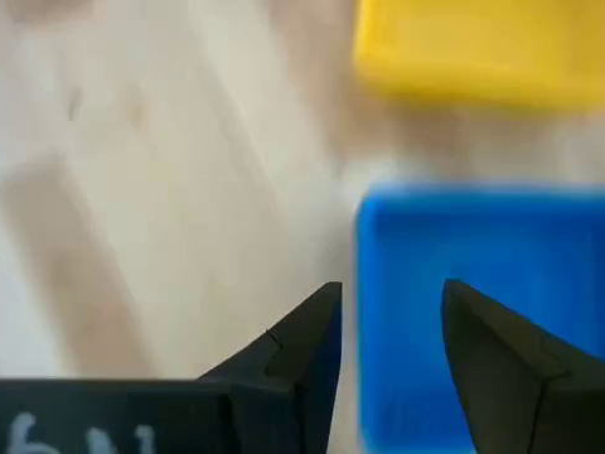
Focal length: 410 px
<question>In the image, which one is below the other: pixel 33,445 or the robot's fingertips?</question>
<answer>pixel 33,445</answer>
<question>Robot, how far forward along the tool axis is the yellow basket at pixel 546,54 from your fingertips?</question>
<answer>19.2 cm</answer>
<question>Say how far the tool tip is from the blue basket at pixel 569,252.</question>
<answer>15.8 cm</answer>
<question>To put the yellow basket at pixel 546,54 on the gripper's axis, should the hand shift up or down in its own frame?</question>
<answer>up</answer>
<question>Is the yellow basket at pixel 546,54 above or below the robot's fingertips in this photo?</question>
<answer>above</answer>
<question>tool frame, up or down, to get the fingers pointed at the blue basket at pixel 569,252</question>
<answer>down</answer>
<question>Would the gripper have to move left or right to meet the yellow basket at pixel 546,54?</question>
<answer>right</answer>
